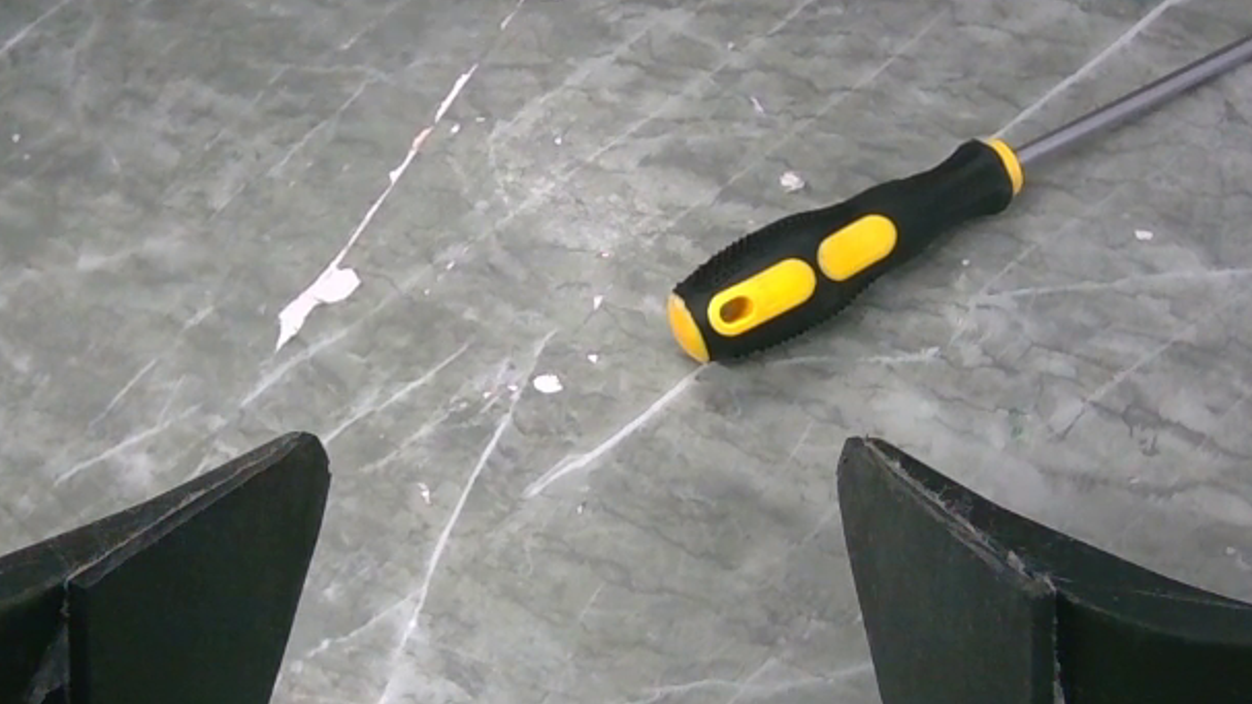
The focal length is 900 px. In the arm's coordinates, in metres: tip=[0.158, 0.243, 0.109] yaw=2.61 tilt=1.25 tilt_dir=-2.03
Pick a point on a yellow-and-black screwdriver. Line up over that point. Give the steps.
Yellow-and-black screwdriver: pixel (784, 277)
Where the gripper would land: (673, 547)
Offset right in the picture ≈ 0.035 m
Offset up in the picture ≈ 0.062 m
Picture right, in the arm's axes = (cos(yaw), sin(yaw)) = (cos(2.61), sin(2.61)) = (-0.862, 0.507)
Picture up, in the arm's axes = (-sin(yaw), cos(yaw)) = (-0.507, -0.862)
Move = offset right × picture right + offset up × picture up = 0.035 × (-0.862, 0.507) + 0.062 × (-0.507, -0.862) = (-0.062, -0.036) m
New position = tip + move = (0.158, 0.243) + (-0.062, -0.036) = (0.096, 0.207) m
Length of the move = √((-0.062)² + (-0.036)²) = 0.072 m
Already lined up (within 0.02 m)? 0.072 ≥ 0.02, so no
